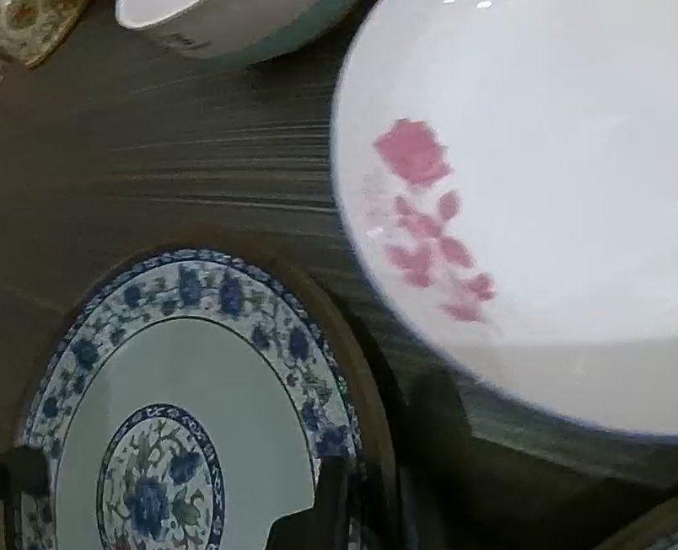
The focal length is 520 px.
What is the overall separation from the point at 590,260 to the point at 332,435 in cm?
7.7

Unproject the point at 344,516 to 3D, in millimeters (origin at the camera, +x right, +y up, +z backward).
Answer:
(1, -45, -89)

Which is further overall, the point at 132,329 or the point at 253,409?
the point at 132,329

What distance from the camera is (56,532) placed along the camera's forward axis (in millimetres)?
171

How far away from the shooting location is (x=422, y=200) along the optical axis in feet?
0.46

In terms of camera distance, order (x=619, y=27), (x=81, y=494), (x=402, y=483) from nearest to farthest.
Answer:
(x=402, y=483)
(x=619, y=27)
(x=81, y=494)

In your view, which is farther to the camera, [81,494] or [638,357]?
[81,494]

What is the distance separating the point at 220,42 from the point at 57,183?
0.611ft

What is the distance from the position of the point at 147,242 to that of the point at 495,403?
166mm

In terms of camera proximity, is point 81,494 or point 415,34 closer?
point 415,34

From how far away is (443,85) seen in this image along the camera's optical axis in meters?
0.14

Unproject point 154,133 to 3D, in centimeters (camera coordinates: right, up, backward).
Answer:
(-9.4, 7.4, -25.0)

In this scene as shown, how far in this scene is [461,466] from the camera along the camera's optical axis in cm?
12.7

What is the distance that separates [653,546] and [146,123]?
0.28m

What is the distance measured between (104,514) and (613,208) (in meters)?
0.19

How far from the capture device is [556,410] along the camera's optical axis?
0.09 meters

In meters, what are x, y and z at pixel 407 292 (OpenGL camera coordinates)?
(0.016, -0.004, -0.120)

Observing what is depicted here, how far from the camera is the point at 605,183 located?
121 mm

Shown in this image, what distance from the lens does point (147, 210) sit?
23.2 cm

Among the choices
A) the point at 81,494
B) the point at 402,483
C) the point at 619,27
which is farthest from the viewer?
the point at 81,494

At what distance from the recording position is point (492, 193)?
13.4 cm

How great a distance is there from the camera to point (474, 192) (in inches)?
5.35
